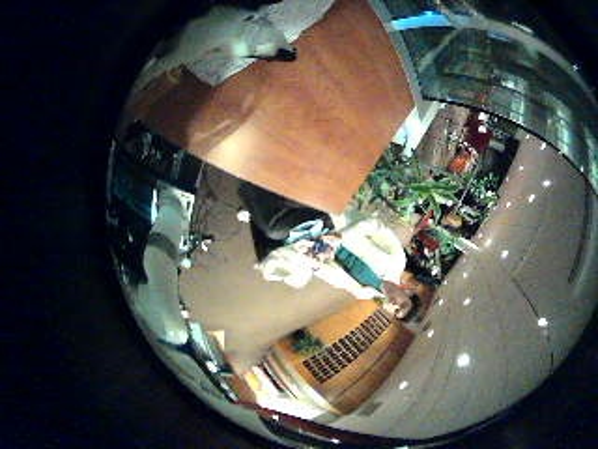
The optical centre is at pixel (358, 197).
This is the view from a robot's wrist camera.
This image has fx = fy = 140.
Identify whichever of pixel <473, 240> and pixel <298, 246> lies farther from the camera. Format: JSON Answer: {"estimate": "pixel <473, 240>"}
I'm trying to tell which is farther from the camera, pixel <378, 318> or pixel <436, 266>. Format: JSON Answer: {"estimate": "pixel <436, 266>"}
closer one? pixel <322, 202> / pixel <326, 107>
Format: JSON Answer: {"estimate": "pixel <326, 107>"}
